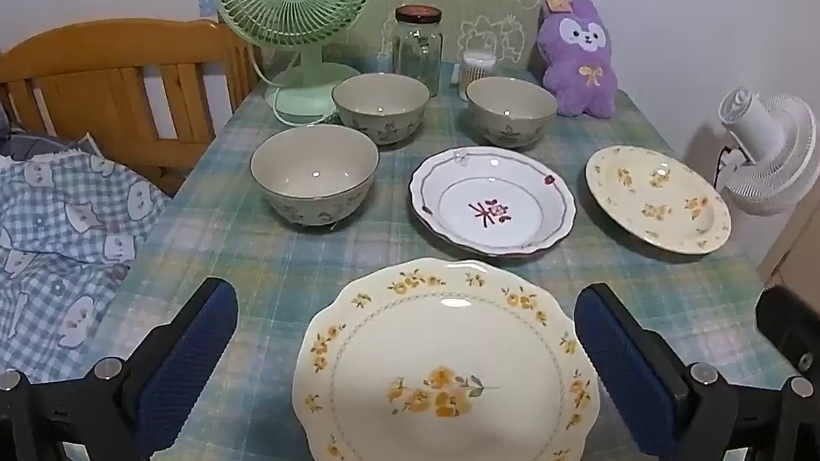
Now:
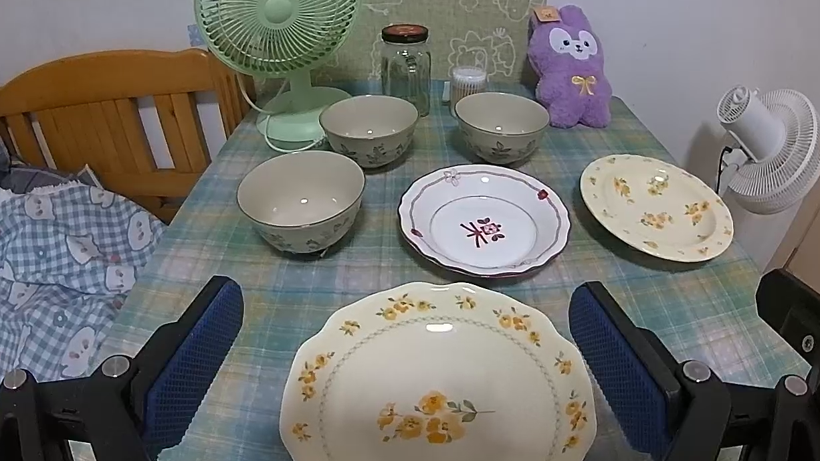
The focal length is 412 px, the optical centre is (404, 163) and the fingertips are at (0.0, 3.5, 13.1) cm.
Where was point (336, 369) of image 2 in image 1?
[347, 341]
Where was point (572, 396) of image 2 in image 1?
[576, 375]
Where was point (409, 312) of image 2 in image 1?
[420, 287]
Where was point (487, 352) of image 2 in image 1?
[495, 329]
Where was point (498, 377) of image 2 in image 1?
[505, 354]
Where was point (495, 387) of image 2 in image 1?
[502, 363]
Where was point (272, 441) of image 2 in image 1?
[281, 412]
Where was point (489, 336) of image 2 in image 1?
[497, 314]
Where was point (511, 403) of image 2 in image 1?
[517, 380]
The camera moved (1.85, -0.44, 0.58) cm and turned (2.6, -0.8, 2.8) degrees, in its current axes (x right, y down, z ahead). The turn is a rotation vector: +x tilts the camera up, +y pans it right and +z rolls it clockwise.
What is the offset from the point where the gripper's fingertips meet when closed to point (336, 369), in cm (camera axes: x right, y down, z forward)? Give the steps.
In image 1: (347, 341)
Lens distortion: too large to triangulate
Estimated depth ≈ 27.8 cm
Right of the camera ≈ -5.1 cm
Down from the camera ≈ 15.4 cm
From the fingertips = (right, down, depth) − fingertips = (-5.1, 15.4, 27.8) − (0.0, 3.5, 13.1) = (-5.1, 11.9, 14.7) cm
If I closed now, would that point be between the fingertips? no
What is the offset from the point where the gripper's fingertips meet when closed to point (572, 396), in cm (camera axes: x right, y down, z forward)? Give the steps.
In image 1: (576, 375)
Lens distortion: large, but it has little effect on this depth
Corrected for the turn = (576, 375) rotated by (-2.6, 0.8, -2.8) degrees = (598, 391)
Parallax in x = 598 − 572 = 26 px
Pixels from centre = 598 − 404 = 194 px
Depth = (focal length × move right − pixels from centre × move ahead) ÷ parallax = (412 × 1.85 − 194 × 0.58) ÷ 26 = (762.2 − 112.52) ÷ 26 = 649.68 ÷ 26 = 25.0 cm
Right of the camera ≈ 12.3 cm
Down from the camera ≈ 17.1 cm
From the fingertips = (right, down, depth) − fingertips = (12.3, 17.1, 25.0) − (0.0, 3.5, 13.1) = (12.3, 13.6, 11.9) cm
If I closed now, would that point be between the fingertips? no
